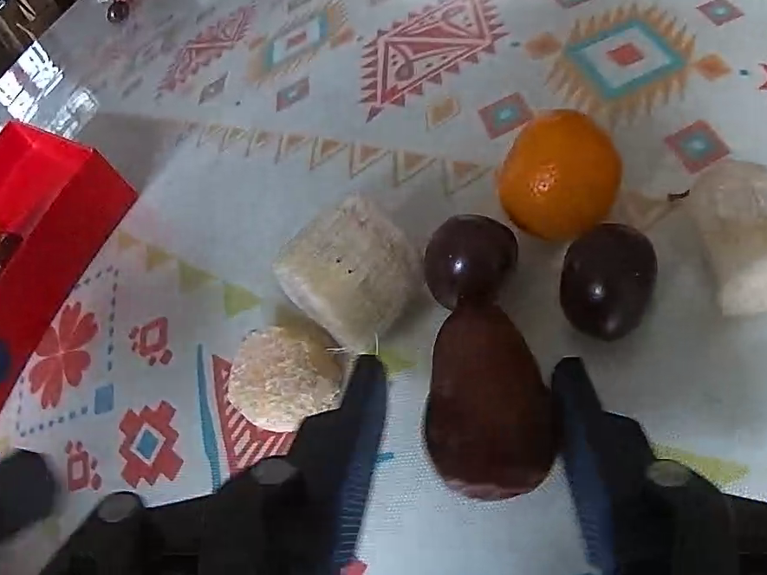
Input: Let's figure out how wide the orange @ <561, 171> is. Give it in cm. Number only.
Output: 3.0
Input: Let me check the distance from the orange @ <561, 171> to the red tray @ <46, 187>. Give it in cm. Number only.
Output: 34.2
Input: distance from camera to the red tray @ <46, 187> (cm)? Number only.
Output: 27.9
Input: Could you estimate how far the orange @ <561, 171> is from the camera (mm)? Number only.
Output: 132
